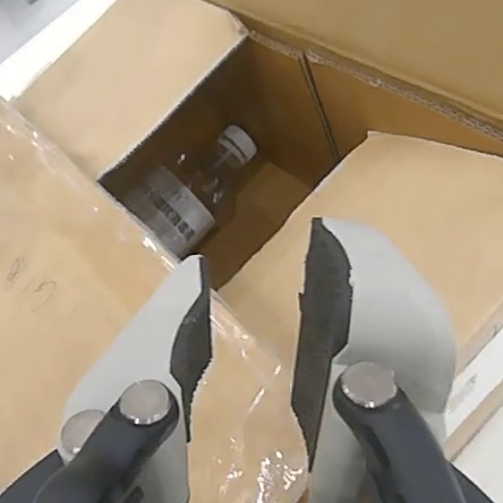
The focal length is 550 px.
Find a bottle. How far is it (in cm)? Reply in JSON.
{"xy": [187, 194], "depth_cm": 39.6}
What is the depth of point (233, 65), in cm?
33.3
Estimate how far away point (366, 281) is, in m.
0.100
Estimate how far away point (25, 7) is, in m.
1.969
